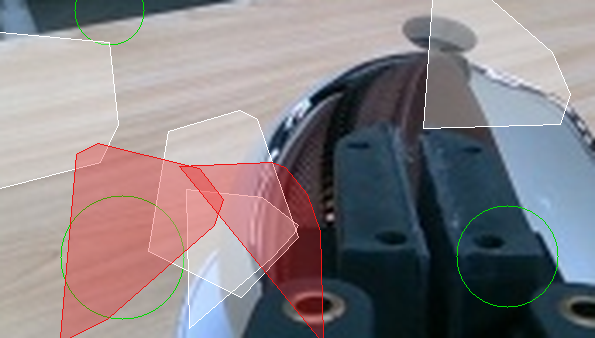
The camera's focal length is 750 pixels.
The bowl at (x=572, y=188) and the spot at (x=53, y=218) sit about 218 mm from each other.
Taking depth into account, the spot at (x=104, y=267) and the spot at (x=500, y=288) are 260 mm apart.
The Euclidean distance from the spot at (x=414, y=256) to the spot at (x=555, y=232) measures 190 mm.
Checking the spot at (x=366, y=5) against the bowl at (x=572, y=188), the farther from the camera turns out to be the spot at (x=366, y=5).
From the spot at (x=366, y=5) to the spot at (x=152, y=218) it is 247 mm.
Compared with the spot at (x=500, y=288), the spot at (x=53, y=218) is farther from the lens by 257 mm.
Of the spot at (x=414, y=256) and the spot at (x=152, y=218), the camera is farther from the spot at (x=152, y=218).
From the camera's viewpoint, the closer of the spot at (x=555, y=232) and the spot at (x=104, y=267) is the spot at (x=555, y=232).
